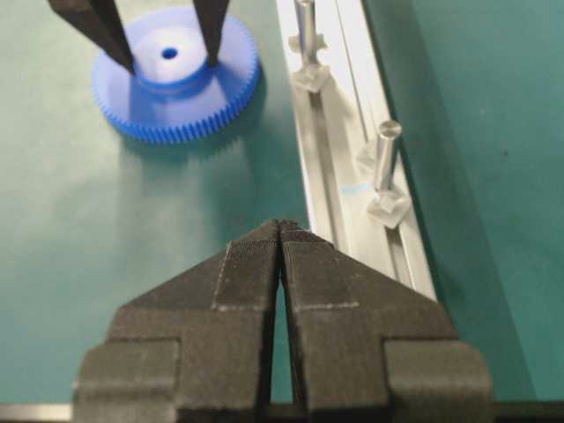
The spot at pixel (553, 63) appears at a camera distance of 386 mm.
The spot at pixel (359, 126) appears at a camera distance of 351 mm.
The spot at pixel (244, 304) appears at a camera distance of 98 mm.
